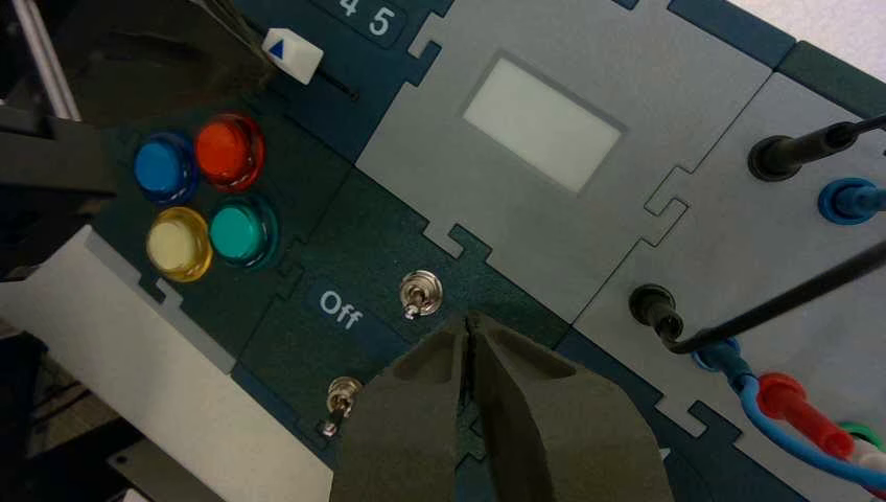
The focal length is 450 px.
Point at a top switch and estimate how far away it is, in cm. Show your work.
Position in the image: (421, 291)
Opposite edges: (416, 270), (426, 316)
Apparent span = √((426 - 416)² + (316 - 270)²) = 47 px
Physical span ≈ 1.8 cm
Depth = focal length × physical span / apparent span = 450 × 1.8 / 47 = 17.2 cm
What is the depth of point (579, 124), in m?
0.152
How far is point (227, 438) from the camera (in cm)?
30.8
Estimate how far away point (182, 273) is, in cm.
19.5
